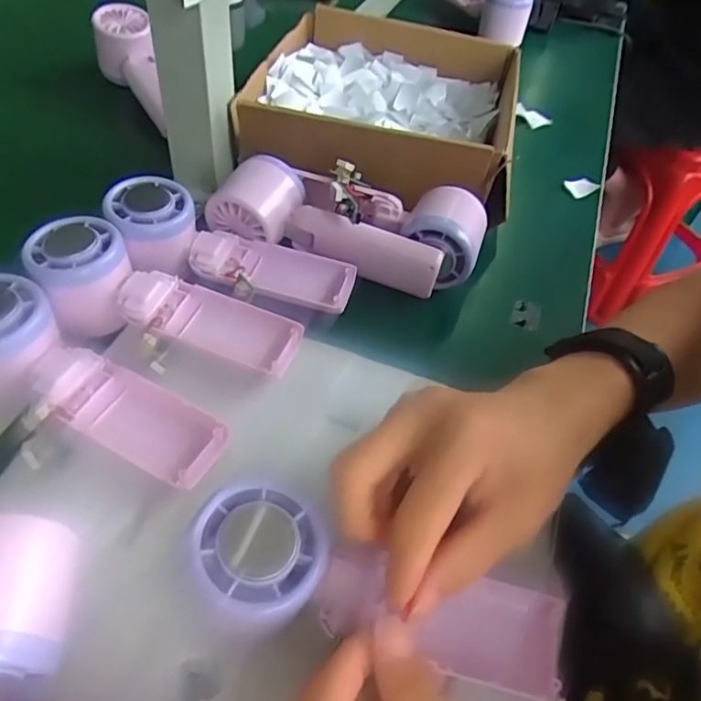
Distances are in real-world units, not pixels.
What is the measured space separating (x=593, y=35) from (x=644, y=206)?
671 millimetres

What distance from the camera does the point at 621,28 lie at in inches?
32.72

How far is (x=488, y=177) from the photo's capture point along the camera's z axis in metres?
0.438

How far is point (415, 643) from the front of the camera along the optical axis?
0.808 ft

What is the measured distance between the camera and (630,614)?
346 millimetres

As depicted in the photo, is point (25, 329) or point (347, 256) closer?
point (25, 329)

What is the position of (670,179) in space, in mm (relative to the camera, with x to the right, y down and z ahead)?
(694, -370, 1289)

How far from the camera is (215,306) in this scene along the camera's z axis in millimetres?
366

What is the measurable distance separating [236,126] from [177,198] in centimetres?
10.8

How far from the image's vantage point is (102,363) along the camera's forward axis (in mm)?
331

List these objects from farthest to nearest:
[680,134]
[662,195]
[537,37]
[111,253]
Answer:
1. [662,195]
2. [680,134]
3. [537,37]
4. [111,253]

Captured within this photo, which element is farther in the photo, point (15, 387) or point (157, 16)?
point (157, 16)

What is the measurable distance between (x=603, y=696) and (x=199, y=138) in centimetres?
43.5

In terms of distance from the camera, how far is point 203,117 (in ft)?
1.413

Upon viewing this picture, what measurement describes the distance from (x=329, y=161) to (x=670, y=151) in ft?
3.504

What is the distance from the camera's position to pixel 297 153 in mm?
458

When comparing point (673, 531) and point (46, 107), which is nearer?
point (673, 531)

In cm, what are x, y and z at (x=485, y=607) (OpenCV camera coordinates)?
(5.9, 11.3, 26.1)

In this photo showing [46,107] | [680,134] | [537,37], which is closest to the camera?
[46,107]

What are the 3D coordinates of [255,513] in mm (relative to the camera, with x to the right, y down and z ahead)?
(-38, 66, 240)

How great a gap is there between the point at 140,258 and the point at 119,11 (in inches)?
12.40

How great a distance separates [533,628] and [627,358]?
0.460 feet

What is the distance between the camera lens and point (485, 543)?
233mm
